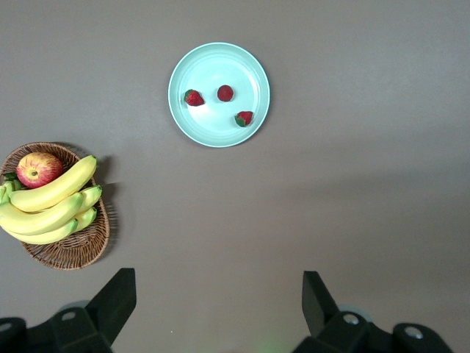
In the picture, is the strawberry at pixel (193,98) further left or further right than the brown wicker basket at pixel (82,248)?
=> right
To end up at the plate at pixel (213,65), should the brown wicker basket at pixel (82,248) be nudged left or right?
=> right
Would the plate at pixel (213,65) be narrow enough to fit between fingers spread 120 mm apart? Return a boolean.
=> false
